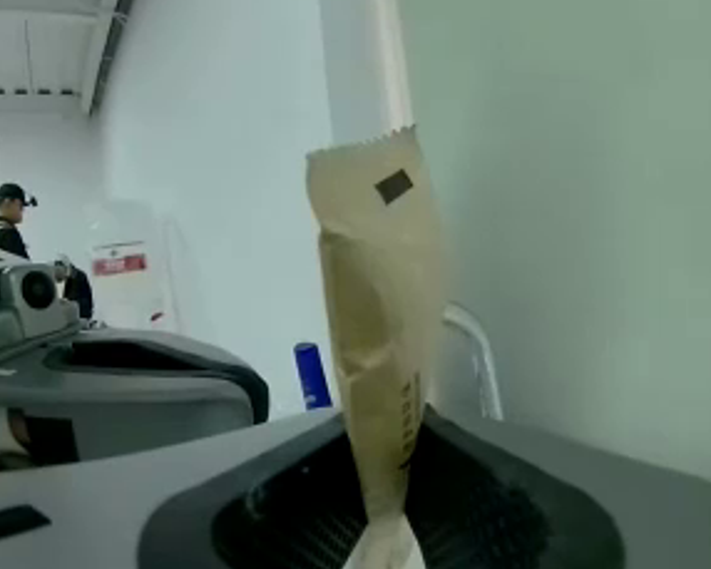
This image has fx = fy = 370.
Estimate, in the real 3D scene, the distance from point (x=622, y=431) to point (x=212, y=167). [centimeters] -> 101.4 cm
Camera-to-point (x=155, y=195) range (centimeters)? -> 145.1 cm
I'd like to know the distance between point (x=582, y=110) and point (x=155, y=195). [centimeters] -> 155.4 cm
Tell me: point (x=133, y=157) or point (x=493, y=234), which is nearer the camera? -> Point (x=493, y=234)
